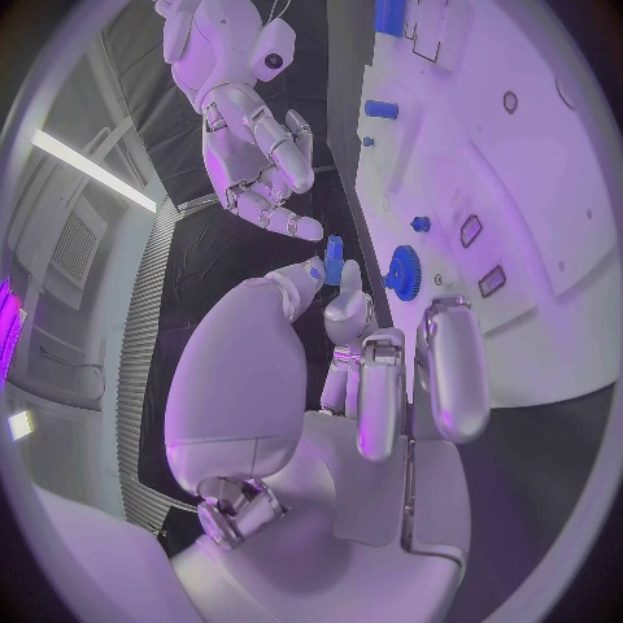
How far is point x=387, y=153 from where the picture was taken?
(1) 308 millimeters
(2) 501 millimeters
(3) 189 millimeters
Answer:
(3)
How far does the camera sit from the blue gear at x=404, y=273?
(1) 124 millimeters
(2) 199 millimeters
Answer:
(2)
Between the small blue peg at x=421, y=225 and point x=196, y=249, which is nearer the lens?
(1) the small blue peg at x=421, y=225
(2) point x=196, y=249
Answer:
(1)
Estimate depth: point x=383, y=305.
(1) 297 millimeters
(2) 172 millimeters
(3) 99 millimeters
Answer:
(1)
